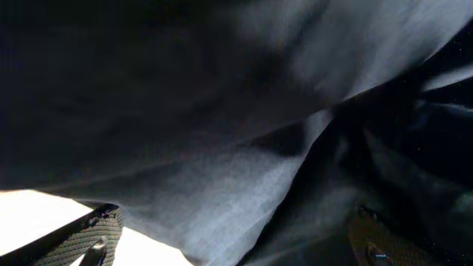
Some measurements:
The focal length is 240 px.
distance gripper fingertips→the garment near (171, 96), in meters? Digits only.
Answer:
0.054
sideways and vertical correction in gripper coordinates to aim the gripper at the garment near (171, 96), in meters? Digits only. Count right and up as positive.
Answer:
[-0.025, 0.044]
